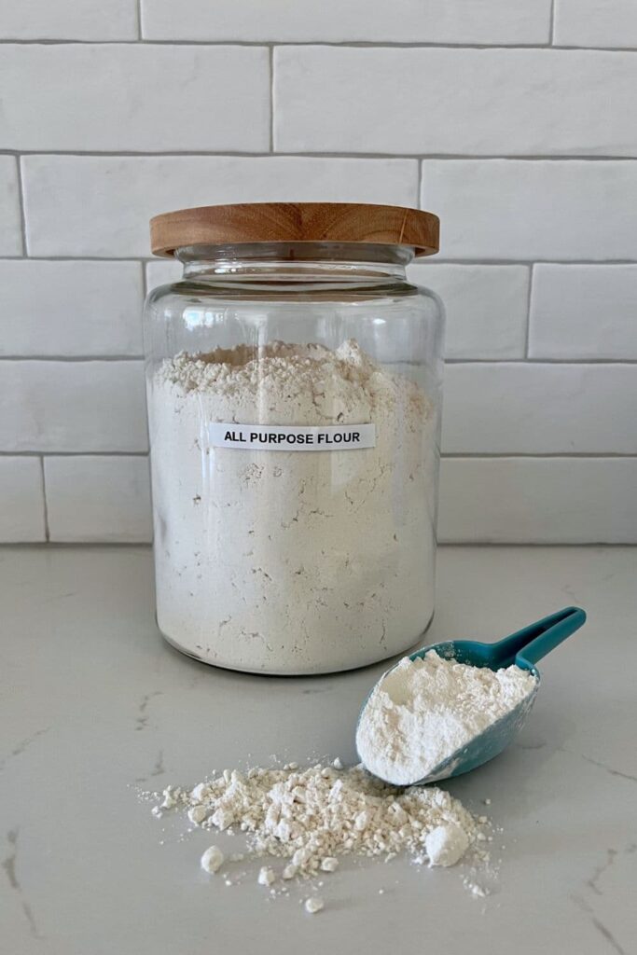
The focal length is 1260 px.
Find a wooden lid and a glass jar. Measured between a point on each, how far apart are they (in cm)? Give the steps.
Wooden lid: pixel (296, 226), depth: about 63.7 cm
Glass jar: pixel (293, 433), depth: about 67.2 cm
Offset in the image plane: about 10.4 cm
Depth offset = 67.2 - 63.7 = 3.5 cm
Straight-line distance = sqrt(offset in the image plane^2 + depth offset^2) = sqrt(10.4^2 + 3.5^2) = 11.0 cm
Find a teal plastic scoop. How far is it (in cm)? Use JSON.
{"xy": [496, 660], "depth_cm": 70.0}
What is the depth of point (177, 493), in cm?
72.0
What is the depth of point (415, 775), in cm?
60.2
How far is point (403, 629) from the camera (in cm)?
73.8
